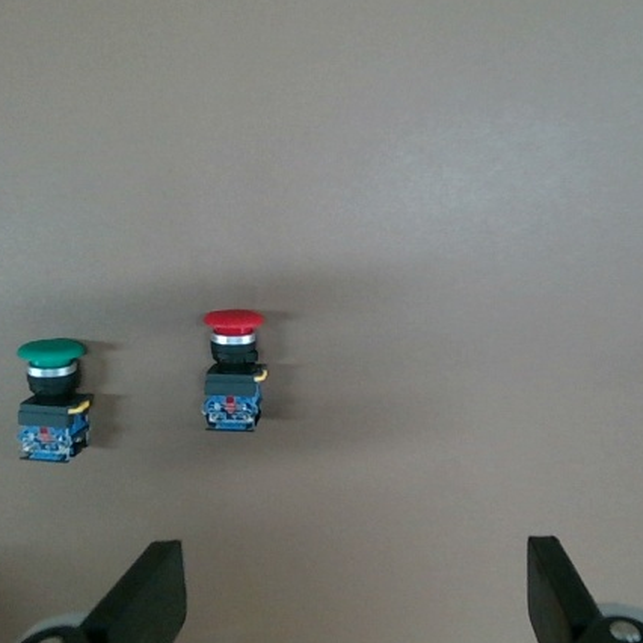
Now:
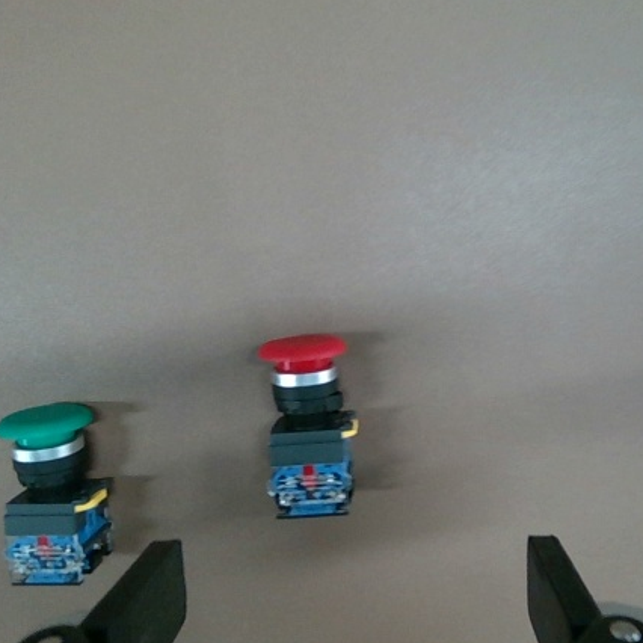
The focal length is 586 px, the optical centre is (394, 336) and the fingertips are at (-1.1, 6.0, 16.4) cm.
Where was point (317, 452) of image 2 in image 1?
[237, 388]
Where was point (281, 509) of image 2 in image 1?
[209, 424]
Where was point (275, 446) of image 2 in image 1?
[209, 382]
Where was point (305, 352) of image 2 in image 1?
[234, 322]
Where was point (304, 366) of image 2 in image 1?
[232, 331]
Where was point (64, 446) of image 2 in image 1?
[63, 368]
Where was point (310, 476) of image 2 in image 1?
[230, 403]
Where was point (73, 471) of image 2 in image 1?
[67, 386]
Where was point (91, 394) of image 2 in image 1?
[83, 334]
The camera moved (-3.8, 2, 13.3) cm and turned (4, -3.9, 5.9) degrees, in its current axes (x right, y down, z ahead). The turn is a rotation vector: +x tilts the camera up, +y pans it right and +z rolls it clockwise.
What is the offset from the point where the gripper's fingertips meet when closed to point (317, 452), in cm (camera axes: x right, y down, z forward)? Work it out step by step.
Match in image 1: (237, 388)
Lens distortion: small
Corrected for the turn = (237, 388) rotated by (-4, 3.9, -5.9) degrees = (286, 442)
Parallax in x = 286 − 317 = -31 px
Pixels from centre = 286 − 394 = -108 px
Depth = (focal length × move right − pixels from centre × move ahead) ÷ parallax = (586 × (-3.8) − (-108) × 13.3) ÷ (-31) = (-2226.8 − (-1436.4)) ÷ (-31) = -790.4 ÷ (-31) = 25.5 cm
Right of the camera = (x − centre x) × depth ÷ focal length = (317 − 394) × 25.5 ÷ 586 = -3.4 cm
Down from the camera = (y − centre y) × depth ÷ focal length = (452 − 336) × 25.5 ÷ 586 = 5.0 cm
From the fingertips = (right, down, depth) − fingertips = (-3.4, 5.0, 25.5) − (-1.1, 6.0, 16.4) = (-2.3, -1.0, 9.1) cm
Would the fingertips close on that exact spot? no
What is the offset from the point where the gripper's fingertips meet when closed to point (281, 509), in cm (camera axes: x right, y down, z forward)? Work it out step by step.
Match in image 1: (209, 424)
Lens distortion: small
Corrected for the turn = (209, 424) rotated by (-4, 3.9, -5.9) degrees = (262, 481)
Parallax in y = 481 − 509 = -28 px
Pixels from centre = 481 − 336 = 145 px
Depth = (focal length × move down − pixels from centre × move ahead) ÷ parallax = (586 × 2 − 145 × 13.3) ÷ (-28) = (1172 − 1928.5) ÷ (-28) = -756.5 ÷ (-28) = 27.0 cm
Right of the camera = (x − centre x) × depth ÷ focal length = (281 − 394) × 27.0 ÷ 586 = -5.2 cm
Down from the camera = (y − centre y) × depth ÷ focal length = (509 − 336) × 27.0 ÷ 586 = 8.0 cm
From the fingertips = (right, down, depth) − fingertips = (-5.2, 8.0, 27.0) − (-1.1, 6.0, 16.4) = (-4.1, 2.0, 10.6) cm
Would the fingertips close on that exact spot? no
